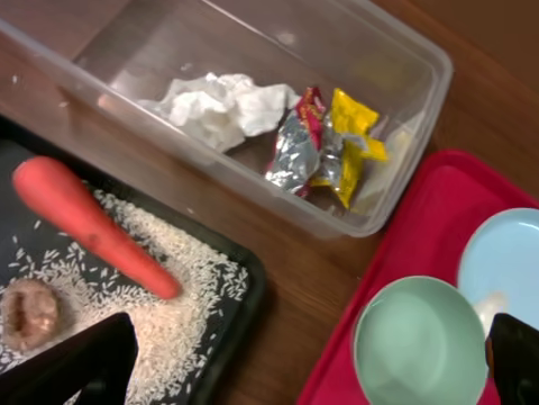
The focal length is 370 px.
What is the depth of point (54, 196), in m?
0.268
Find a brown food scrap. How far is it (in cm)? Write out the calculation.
Position in the image: (28, 305)
Edge pixels: (27, 279), (32, 347)
Apparent size = √((32 − 27)² + (347 − 279)²) = 68 px
True size ≈ 4.7 cm
Distance = focal length × true size ÷ apparent size = 370 × 4.7 ÷ 68 = 25.6 cm
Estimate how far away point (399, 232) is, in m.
0.367
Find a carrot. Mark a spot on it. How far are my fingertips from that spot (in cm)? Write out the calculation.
Where the fingertips would meet: at (311, 332), depth ≈ 9.5 cm
Carrot: at (51, 190), depth ≈ 26.7 cm
Ahead = object depth − fingertip depth = 26.7 − 9.5 = 17.2 cm
Right of the fingertips ≈ -19.5 cm
Down from the fingertips ≈ -4.3 cm
Straight-line distance = √(ahead² + right² + down²) = √(17.2² + (-19.5)² + (-4.3)²) = 26.4 cm
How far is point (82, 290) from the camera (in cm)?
28.6
